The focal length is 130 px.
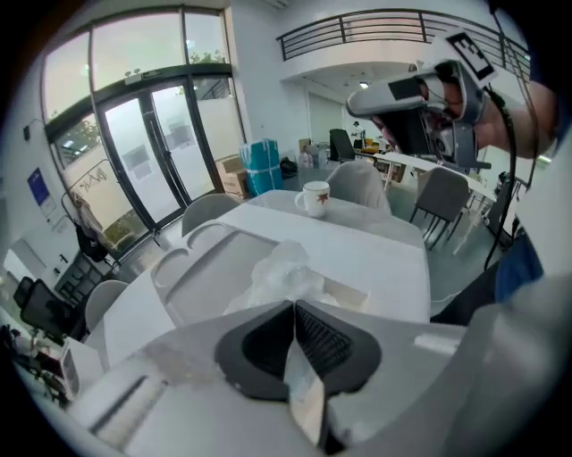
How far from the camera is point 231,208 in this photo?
1.955 feet

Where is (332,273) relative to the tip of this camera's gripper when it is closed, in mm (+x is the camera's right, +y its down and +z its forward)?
(74, 26, 141)

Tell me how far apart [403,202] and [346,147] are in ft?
3.40

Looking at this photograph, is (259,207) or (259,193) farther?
(259,193)

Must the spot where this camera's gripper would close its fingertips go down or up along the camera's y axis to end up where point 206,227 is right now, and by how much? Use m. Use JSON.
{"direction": "up", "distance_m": 0.067}

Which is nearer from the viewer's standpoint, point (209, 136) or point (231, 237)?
point (231, 237)

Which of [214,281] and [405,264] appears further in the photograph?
[405,264]

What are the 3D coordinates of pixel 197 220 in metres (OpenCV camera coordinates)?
(-0.416, -0.055, 0.541)

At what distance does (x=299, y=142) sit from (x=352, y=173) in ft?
11.59

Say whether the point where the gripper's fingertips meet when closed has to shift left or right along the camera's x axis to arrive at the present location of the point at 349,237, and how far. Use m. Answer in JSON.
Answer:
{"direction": "right", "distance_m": 0.142}

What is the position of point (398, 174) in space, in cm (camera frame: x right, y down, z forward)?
(234.3, -127.3, 232.8)

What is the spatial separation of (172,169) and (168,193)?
42.0 centimetres

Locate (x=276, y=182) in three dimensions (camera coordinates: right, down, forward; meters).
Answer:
(-0.228, -0.869, 2.226)

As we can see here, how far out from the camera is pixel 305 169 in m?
3.40

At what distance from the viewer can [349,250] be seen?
289 mm

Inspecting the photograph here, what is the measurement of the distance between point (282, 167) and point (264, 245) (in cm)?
282.1

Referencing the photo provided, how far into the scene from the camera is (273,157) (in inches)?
76.90

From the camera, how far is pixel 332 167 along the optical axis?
3.54 m

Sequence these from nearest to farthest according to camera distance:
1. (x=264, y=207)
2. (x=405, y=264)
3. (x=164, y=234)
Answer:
(x=405, y=264)
(x=264, y=207)
(x=164, y=234)

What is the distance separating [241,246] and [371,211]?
40.1 cm

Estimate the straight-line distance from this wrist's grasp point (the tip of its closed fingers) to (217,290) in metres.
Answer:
0.13

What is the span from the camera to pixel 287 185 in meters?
2.56

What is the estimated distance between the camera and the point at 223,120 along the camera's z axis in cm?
201.1

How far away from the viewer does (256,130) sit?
2.42 meters

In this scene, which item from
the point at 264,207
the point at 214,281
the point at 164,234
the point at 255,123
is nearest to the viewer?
the point at 214,281

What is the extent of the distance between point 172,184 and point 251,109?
6.836ft

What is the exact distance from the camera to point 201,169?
2.13 meters
